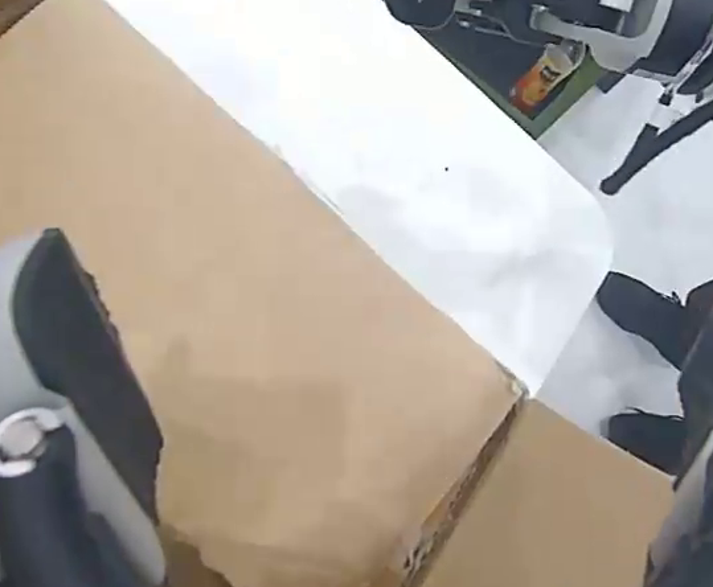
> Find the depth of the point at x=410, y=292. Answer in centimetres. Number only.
23.5
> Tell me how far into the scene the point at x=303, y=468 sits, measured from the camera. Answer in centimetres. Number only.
21.8
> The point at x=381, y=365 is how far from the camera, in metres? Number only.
0.228
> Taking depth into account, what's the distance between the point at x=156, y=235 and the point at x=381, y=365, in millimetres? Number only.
90
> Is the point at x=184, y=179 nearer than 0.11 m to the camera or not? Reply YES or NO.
NO
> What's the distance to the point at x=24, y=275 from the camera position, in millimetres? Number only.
100
